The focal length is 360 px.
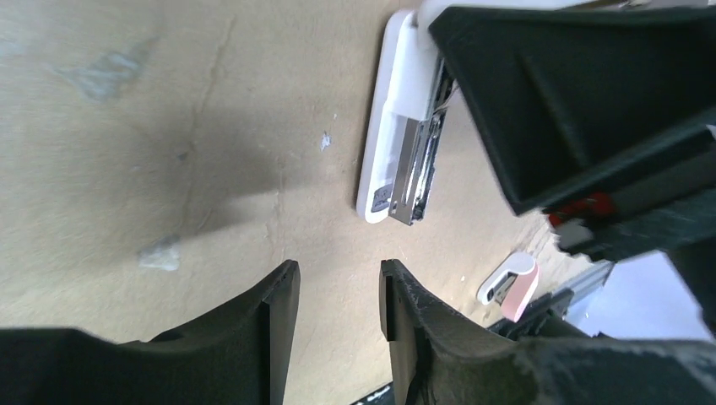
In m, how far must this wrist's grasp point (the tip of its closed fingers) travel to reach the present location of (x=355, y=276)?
0.086

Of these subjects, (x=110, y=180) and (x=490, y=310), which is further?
(x=490, y=310)

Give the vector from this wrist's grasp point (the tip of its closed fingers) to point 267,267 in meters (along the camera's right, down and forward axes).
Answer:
(-0.041, 0.006, 0.035)

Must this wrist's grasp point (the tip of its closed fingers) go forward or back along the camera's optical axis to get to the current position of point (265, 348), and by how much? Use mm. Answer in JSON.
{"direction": "back", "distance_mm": 58}

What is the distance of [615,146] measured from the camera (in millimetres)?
100

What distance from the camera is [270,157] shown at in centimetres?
15.9

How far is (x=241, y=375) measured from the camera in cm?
7.2

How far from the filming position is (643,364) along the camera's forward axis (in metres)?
0.032

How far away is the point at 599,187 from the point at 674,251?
0.094 ft

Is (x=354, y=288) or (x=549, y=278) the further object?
(x=549, y=278)

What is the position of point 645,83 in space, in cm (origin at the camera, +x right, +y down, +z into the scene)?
(7.5, -3.2, 9.5)

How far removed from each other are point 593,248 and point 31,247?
17.7 centimetres

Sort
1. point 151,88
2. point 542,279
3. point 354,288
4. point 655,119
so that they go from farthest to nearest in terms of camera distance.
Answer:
point 542,279 > point 354,288 > point 151,88 > point 655,119

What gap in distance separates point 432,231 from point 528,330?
0.321 meters

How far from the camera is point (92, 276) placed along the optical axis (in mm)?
134

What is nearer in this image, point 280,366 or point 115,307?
point 280,366

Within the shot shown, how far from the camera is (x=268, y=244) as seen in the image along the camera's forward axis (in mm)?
178

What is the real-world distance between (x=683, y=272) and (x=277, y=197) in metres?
0.152

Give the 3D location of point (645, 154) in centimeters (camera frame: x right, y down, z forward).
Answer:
(7.0, -1.3, 8.9)

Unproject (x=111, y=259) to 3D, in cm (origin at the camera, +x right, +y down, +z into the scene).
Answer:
(-9.5, 2.0, 13.6)

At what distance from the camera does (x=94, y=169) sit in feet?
0.394

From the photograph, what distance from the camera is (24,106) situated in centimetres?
10.4

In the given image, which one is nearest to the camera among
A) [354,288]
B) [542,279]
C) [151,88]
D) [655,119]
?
[655,119]

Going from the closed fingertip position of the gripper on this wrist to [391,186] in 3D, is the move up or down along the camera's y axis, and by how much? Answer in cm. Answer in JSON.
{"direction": "up", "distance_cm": 3.5}

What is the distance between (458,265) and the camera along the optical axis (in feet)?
1.022

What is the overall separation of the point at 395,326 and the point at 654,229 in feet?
0.249

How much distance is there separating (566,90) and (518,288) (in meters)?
0.281
